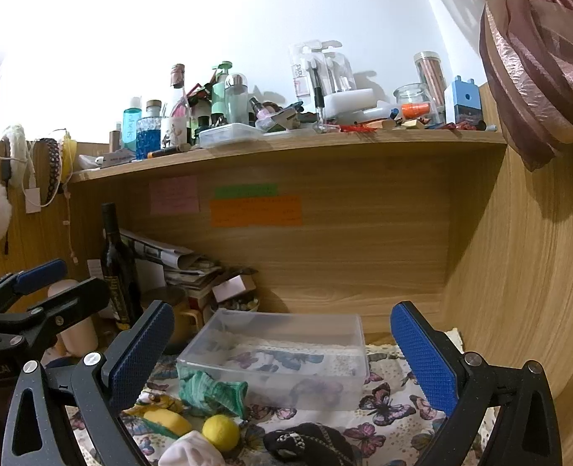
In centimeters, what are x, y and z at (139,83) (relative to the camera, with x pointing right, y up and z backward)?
(-41.3, 42.1, -55.5)

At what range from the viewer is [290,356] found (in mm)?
423

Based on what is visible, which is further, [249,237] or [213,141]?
[249,237]

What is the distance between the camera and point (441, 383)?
0.203ft

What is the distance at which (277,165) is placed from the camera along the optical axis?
1.692 ft

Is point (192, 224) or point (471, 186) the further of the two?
point (192, 224)

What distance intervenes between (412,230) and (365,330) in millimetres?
225

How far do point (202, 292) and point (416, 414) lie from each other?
0.44 meters

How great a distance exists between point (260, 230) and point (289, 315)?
0.20m

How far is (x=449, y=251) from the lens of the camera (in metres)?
0.46

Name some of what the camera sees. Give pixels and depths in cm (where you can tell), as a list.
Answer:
- yellow-green sponge (164,419): 22.1 cm
- black patterned cloth (310,445): 17.3 cm
- green striped cloth (213,392): 26.6 cm
- yellow ball (220,432): 21.8 cm
- clear plastic box (355,331)

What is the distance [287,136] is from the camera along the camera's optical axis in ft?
0.97

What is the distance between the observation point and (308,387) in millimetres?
283

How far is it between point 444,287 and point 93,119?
1101 mm

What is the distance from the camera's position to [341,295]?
0.54 meters

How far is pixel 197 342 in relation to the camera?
0.36 m

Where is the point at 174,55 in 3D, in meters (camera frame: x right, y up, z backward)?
(-0.295, 0.470, -0.521)
